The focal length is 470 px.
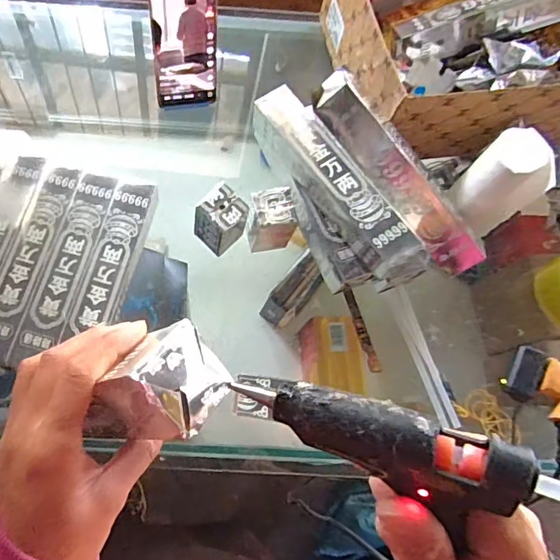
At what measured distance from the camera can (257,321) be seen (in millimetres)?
763

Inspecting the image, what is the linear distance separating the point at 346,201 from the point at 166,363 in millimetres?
326

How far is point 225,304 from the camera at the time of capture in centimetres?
77.7

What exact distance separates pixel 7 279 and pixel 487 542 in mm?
433

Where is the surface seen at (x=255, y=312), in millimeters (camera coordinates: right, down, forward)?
(-47, 55, 764)

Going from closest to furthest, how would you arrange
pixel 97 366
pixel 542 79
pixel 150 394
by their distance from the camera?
pixel 150 394 < pixel 97 366 < pixel 542 79

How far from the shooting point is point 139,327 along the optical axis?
244 millimetres

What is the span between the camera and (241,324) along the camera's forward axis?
772mm

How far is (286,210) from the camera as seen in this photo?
49.7cm

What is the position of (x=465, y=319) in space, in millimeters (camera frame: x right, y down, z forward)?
(292, 70, 835)

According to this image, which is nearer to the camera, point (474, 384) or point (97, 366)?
point (97, 366)

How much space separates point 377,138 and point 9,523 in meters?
0.465

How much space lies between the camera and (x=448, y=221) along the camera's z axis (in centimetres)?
53.6

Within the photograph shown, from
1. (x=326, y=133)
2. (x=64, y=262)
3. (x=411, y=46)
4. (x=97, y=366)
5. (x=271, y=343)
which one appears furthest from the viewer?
(x=271, y=343)

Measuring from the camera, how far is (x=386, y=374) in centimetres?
75.0

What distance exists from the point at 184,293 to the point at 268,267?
0.138 meters

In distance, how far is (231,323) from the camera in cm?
77.7

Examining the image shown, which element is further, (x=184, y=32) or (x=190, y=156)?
(x=190, y=156)

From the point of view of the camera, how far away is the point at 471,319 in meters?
0.829

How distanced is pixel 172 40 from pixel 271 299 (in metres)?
0.362

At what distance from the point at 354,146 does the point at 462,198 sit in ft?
0.431

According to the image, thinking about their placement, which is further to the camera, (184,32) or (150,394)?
(184,32)

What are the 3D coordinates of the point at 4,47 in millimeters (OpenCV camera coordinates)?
(-1259, -1052, 2008)
